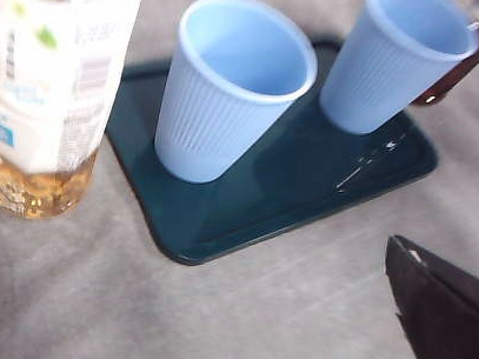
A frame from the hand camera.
<question>In order to align with the blue cup at pixel [245, 61], should the arm translate left or right?</question>
<answer>Right.</answer>
<question>Is 200 millimetres more than the distance from the fingertips to the tray at pixel [307, 170]?</question>
<answer>No.</answer>
